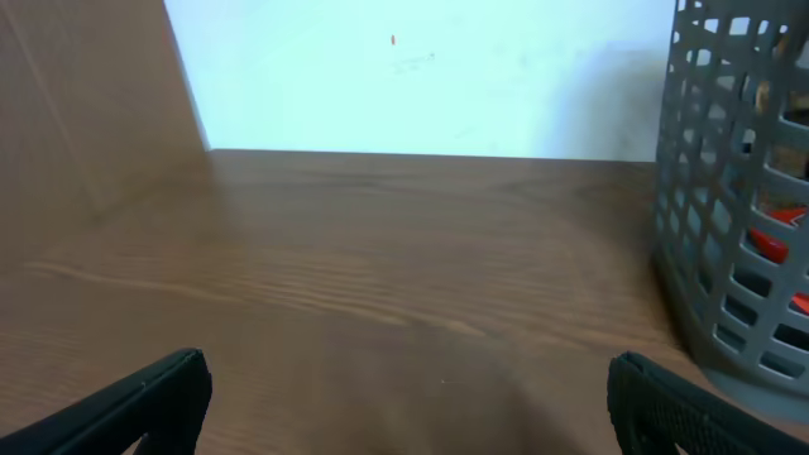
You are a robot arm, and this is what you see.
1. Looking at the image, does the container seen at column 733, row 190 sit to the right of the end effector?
Yes
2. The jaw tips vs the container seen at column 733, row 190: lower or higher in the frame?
Lower
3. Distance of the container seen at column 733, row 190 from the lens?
21.3 centimetres
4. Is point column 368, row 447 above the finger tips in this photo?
No
